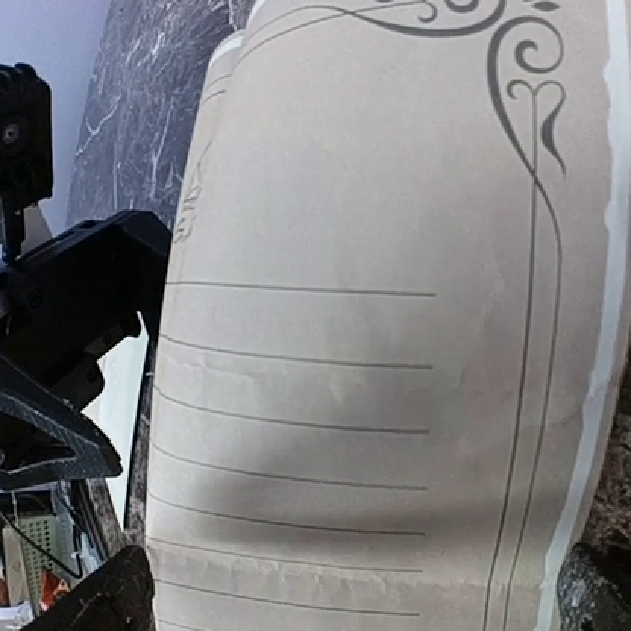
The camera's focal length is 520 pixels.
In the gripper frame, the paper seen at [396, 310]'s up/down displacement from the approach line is 4.1 cm up.
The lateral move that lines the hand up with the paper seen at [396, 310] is 0.8 cm to the right.
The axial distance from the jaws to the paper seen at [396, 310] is 3.8 cm.
